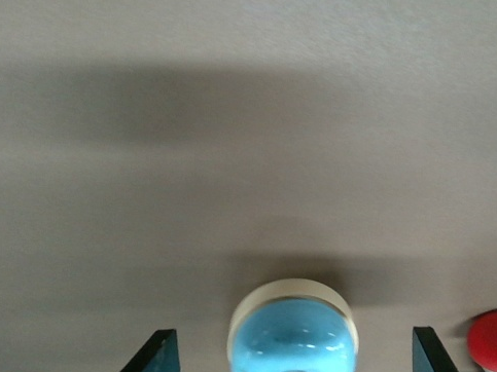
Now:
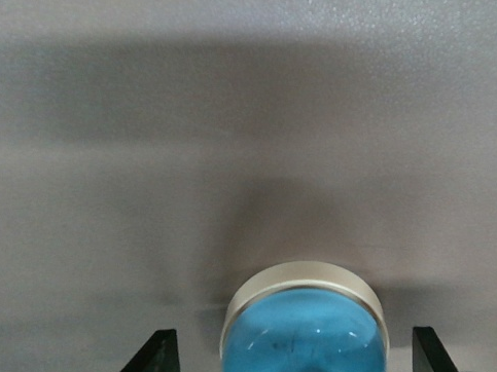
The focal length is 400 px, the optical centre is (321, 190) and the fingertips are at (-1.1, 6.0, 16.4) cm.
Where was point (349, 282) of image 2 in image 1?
[329, 295]
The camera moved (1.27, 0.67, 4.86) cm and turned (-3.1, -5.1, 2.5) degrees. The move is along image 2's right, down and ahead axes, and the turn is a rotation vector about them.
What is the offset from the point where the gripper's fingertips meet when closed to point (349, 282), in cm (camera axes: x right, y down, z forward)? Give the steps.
Match in image 1: (329, 295)
Lens distortion: small
With the camera's turn undone = (329, 295) rotated by (3.1, 5.1, -2.5) degrees = (369, 272)
Shift in x = 369 - 349 = 20 px
Pixels from centre = 369 - 321 = 48 px
Depth = (focal length × move right - pixels from centre × move ahead) / shift = (400 × 1.27 - 48 × 4.86) / 20 = (508 - 233.28) / 20 = 274.72 / 20 = 13.7 cm
Right of the camera = (x - centre x) × depth / focal length = (349 - 321) × 13.7 / 400 = 1.0 cm
Down from the camera = (y - centre y) × depth / focal length = (282 - 190) × 13.7 / 400 = 3.2 cm
From the fingertips = (right, down, depth) - fingertips = (1.0, 3.2, 13.7) - (-1.1, 6.0, 16.4) = (2.1, -2.8, -2.7) cm
Between the fingers? no
